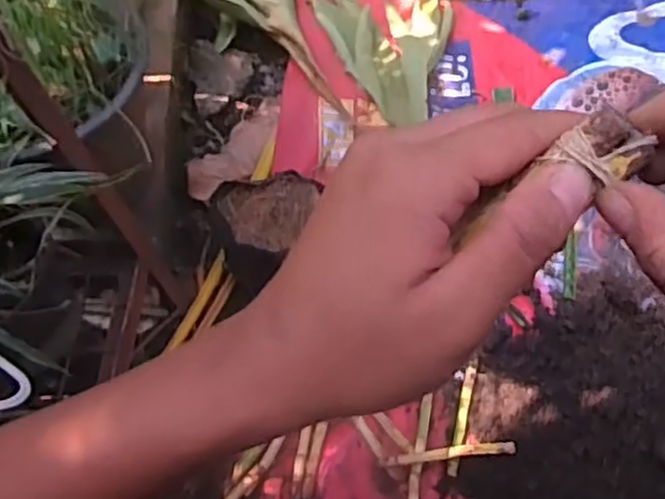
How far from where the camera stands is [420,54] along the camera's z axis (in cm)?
102.8

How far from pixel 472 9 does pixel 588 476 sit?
0.76 meters

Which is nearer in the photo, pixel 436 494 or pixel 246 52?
pixel 436 494

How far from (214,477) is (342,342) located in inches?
23.59

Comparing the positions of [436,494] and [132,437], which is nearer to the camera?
[132,437]

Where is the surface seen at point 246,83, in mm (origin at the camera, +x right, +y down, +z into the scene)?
(-119, -240, 1049)

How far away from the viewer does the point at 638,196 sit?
20.0 cm

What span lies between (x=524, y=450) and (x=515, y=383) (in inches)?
3.24

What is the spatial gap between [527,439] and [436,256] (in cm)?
54.4

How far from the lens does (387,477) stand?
2.326ft

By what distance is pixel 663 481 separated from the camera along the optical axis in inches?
24.81

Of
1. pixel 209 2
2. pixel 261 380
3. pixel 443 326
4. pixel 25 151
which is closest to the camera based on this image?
pixel 443 326

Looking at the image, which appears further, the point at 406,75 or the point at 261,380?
the point at 406,75

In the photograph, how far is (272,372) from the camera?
0.22 m

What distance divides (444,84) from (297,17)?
0.26 metres

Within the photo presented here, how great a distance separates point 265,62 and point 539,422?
0.70 metres

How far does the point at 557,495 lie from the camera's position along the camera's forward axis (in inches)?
25.41

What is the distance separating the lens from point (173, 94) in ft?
3.33

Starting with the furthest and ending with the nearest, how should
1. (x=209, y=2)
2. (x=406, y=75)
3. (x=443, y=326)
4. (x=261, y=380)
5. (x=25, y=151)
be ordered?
(x=209, y=2) → (x=406, y=75) → (x=25, y=151) → (x=261, y=380) → (x=443, y=326)

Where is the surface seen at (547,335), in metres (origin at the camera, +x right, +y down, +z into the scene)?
(0.245, 0.098, 0.748)

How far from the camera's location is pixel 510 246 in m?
0.19

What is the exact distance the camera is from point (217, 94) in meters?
1.02

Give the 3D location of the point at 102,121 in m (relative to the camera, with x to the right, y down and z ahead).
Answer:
(-0.212, -0.118, 0.693)
